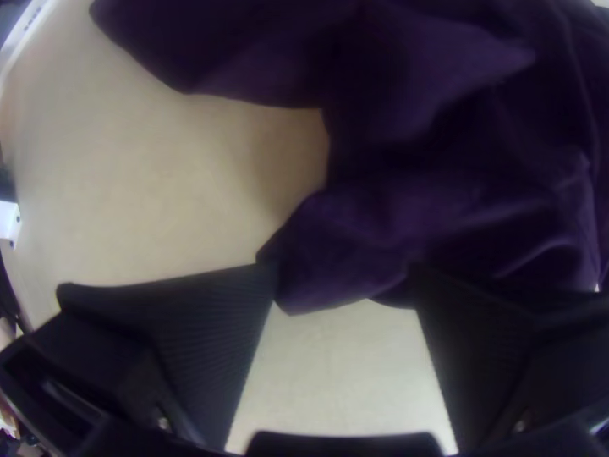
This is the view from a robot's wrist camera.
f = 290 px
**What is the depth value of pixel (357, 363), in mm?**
Approximately 158 millimeters.

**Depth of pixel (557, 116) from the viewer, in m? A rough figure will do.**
Approximately 0.09 meters.

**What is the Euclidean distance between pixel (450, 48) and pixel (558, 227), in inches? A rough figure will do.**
Approximately 3 inches.

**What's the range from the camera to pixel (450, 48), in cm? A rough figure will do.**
Approximately 9 centimeters.

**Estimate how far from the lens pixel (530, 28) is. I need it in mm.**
Approximately 96 millimeters.

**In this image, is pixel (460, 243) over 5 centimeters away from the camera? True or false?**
True.

